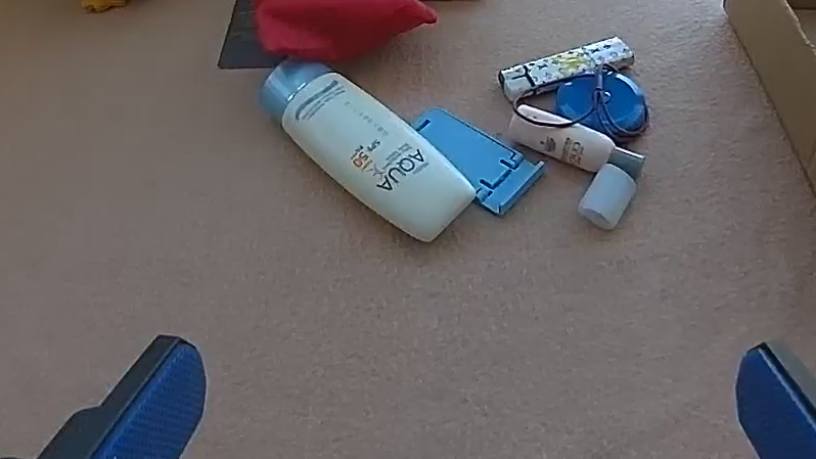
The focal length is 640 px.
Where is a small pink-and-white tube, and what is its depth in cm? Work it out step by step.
Pixel: (563, 148)
Edges: (512, 120), (640, 168)
Apparent size = sqrt((640 - 512)^2 + (168 - 120)^2) = 137 px
Real size: about 7.1 cm
Depth = focal length * real size / apparent size = 640 * 7.1 / 137 = 33.2 cm
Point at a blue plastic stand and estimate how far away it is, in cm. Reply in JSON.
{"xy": [482, 164], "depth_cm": 33.0}
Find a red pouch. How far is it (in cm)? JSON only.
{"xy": [333, 5], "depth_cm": 35.2}
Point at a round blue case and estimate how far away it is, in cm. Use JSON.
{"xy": [604, 102], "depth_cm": 33.9}
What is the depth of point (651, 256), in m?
0.293
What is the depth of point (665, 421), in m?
0.240
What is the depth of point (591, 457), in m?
0.234
